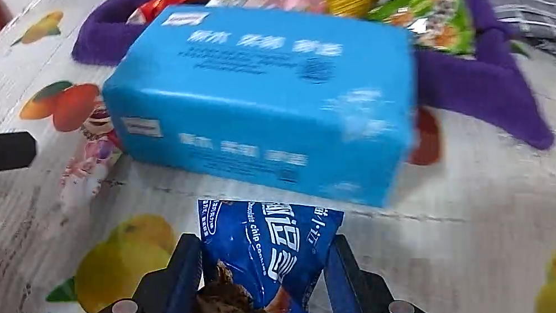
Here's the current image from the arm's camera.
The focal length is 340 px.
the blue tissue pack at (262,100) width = 9.8 centimetres
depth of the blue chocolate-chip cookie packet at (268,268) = 10.7 centimetres
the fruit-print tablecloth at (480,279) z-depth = 14.2 centimetres
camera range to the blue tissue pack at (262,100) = 14.5 centimetres
